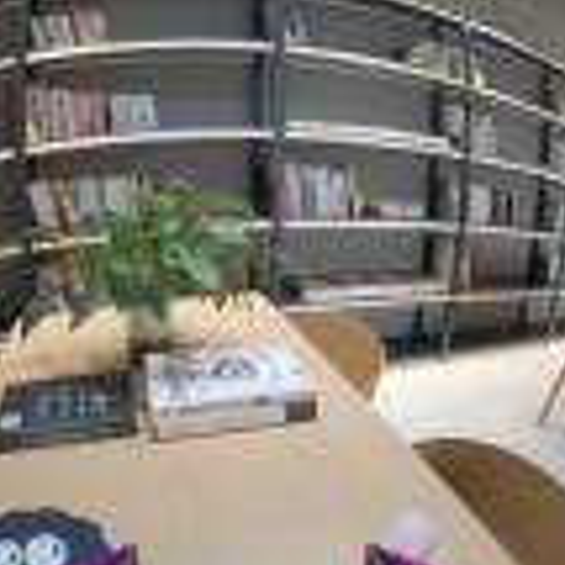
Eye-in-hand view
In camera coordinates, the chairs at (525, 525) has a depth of 0.59 m.
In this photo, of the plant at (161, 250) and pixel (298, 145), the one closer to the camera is the plant at (161, 250).
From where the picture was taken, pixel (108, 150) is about 2.06 m away.
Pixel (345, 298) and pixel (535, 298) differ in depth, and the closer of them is pixel (345, 298).
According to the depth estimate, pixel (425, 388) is 2.39 m from the camera.
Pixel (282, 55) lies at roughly 1.89 m from the camera.
